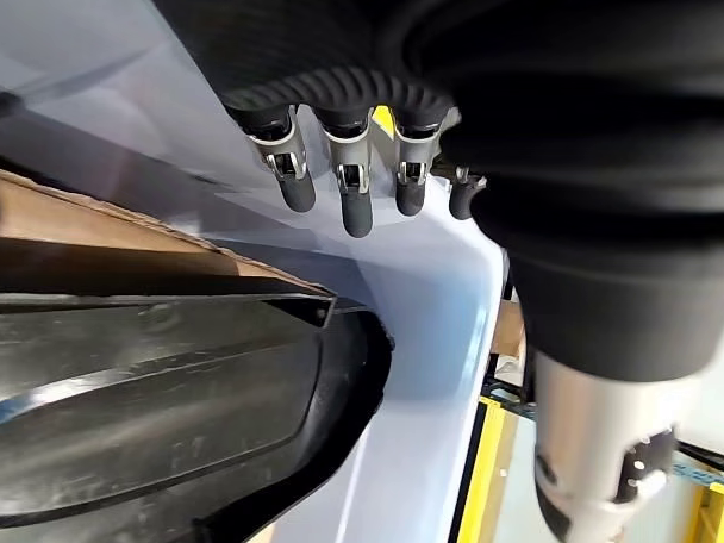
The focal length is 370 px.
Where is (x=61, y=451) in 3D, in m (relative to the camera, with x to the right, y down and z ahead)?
(-0.120, 0.072, 0.150)

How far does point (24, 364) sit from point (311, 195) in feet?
0.399

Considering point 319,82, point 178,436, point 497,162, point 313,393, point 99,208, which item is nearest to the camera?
point 497,162

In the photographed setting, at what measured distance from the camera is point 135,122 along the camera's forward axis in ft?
0.505

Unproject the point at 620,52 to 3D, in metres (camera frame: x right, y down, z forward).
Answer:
(0.029, -0.024, 0.041)

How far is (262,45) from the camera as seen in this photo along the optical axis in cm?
7.2

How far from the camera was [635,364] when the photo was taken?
0.180 feet

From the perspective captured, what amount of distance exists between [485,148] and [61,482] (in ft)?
0.655

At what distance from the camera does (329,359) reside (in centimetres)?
27.5

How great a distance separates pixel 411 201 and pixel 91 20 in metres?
0.126

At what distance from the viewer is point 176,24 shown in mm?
70

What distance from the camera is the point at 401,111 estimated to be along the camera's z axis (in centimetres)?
11.7

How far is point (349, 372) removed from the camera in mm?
292

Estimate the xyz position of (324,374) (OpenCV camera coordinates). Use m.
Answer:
(-0.027, 0.077, 0.274)

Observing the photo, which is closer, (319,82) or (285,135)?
(319,82)

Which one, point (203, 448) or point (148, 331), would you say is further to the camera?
point (203, 448)

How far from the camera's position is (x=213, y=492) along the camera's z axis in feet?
0.708

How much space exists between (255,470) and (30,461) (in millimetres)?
126

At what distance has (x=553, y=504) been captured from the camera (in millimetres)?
74

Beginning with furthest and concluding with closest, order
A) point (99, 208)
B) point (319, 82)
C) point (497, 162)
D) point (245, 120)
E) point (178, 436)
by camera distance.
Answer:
point (178, 436) > point (99, 208) > point (245, 120) > point (319, 82) > point (497, 162)

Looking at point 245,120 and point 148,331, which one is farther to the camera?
point 148,331

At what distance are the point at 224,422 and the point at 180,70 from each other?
6.91 inches

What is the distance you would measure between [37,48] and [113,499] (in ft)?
0.595
